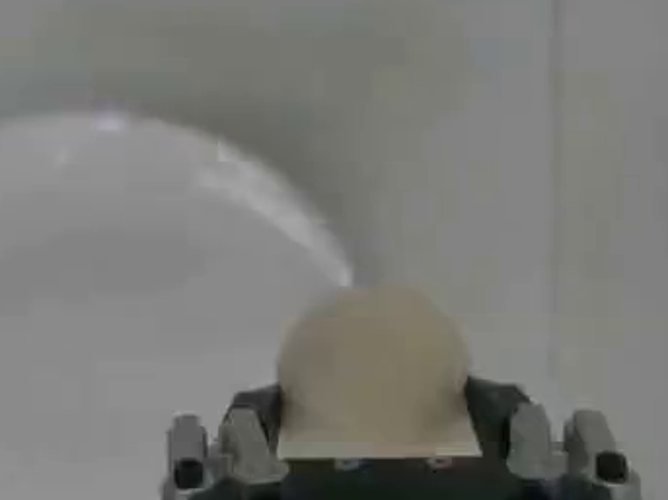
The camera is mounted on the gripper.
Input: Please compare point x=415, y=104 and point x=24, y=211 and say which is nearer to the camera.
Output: Closer: point x=24, y=211
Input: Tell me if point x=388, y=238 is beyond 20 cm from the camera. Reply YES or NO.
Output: YES.
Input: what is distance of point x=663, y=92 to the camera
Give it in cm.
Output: 36.7 cm, roughly.
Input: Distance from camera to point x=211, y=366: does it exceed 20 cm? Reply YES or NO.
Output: YES.
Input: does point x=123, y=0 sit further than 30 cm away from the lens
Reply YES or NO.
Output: YES.
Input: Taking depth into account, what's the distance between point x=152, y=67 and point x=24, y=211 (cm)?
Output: 11.2 cm
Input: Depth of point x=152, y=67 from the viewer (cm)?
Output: I'd say 38.6 cm.
